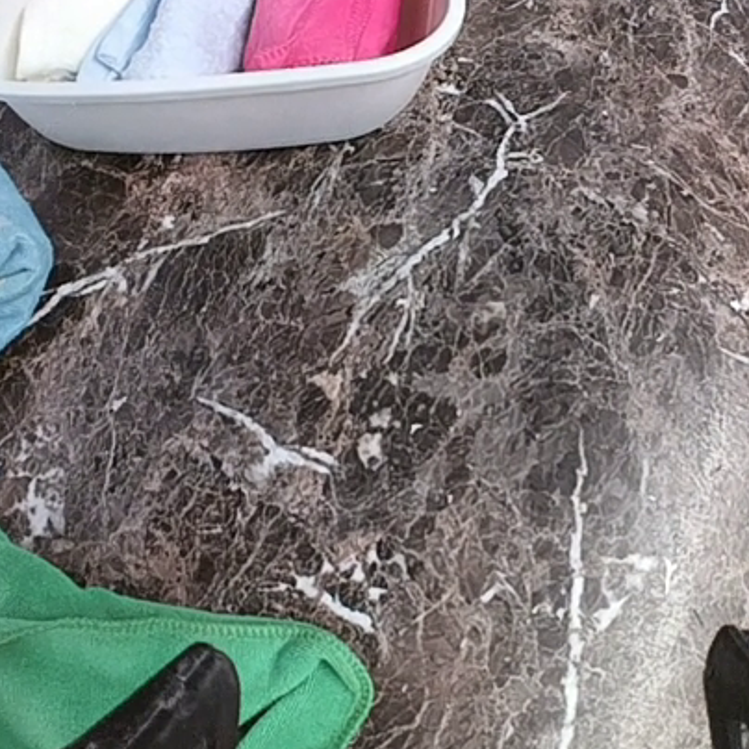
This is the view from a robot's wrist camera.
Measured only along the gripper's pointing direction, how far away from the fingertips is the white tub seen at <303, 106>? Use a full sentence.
Ignoring sideways offset, the white tub is ahead of the fingertips along the approach axis by 24.2 centimetres.
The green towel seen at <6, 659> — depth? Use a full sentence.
The green towel seen at <6, 659> has a depth from the camera of 18.1 centimetres.
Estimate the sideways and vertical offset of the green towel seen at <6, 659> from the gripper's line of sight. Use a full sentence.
To face the green towel seen at <6, 659> head-on, the hand should translate 17.8 centimetres to the left and 9.9 centimetres down.
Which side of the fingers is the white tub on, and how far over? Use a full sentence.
Centering the tool tip on the white tub calls for a sideways translation of 7.8 centimetres to the left.
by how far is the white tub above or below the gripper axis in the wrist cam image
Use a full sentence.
The end-effector-frame vertical offset from the gripper line to the white tub comes out to 7.4 centimetres up.
